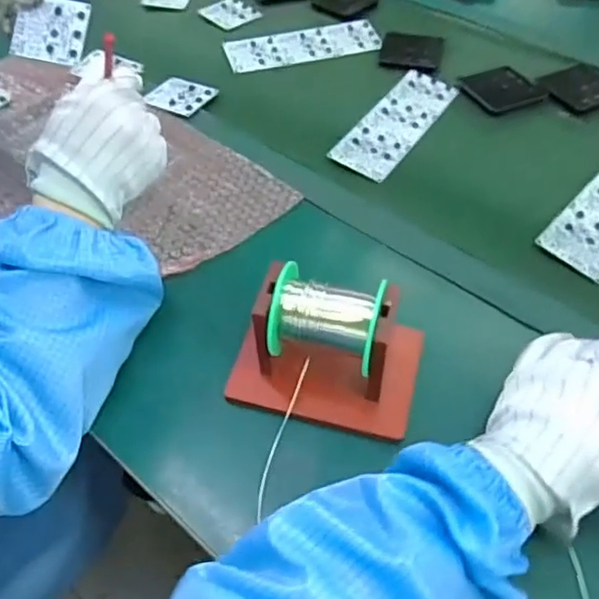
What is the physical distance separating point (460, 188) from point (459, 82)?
0.214m

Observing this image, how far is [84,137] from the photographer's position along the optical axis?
45.1 centimetres

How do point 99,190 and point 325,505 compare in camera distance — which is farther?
point 99,190

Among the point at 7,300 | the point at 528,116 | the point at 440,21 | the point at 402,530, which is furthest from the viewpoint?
the point at 440,21

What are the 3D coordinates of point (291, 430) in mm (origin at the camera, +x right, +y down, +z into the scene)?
(-6, 97, 439)

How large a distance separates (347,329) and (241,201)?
0.255 m

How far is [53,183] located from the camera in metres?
0.461

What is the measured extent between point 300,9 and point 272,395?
2.221 ft

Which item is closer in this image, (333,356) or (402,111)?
(333,356)

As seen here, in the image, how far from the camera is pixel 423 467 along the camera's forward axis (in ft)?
1.149

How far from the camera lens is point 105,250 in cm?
45.2

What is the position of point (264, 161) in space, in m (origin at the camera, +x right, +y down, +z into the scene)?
(-0.038, -0.150, 0.639)

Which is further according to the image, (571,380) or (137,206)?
(137,206)

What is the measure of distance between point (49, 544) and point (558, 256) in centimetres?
65.2

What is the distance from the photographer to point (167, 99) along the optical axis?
71.8cm

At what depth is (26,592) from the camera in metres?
0.734

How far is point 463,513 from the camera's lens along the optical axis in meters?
0.322

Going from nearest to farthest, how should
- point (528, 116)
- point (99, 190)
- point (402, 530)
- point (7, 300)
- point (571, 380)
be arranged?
point (402, 530) → point (571, 380) → point (7, 300) → point (99, 190) → point (528, 116)

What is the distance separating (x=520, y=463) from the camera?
352 millimetres

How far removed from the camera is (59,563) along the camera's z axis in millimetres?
742

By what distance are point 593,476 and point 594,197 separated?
35.0cm

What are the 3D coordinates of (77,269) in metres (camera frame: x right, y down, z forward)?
(-0.161, -0.022, 0.429)

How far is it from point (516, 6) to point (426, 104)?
1.258ft
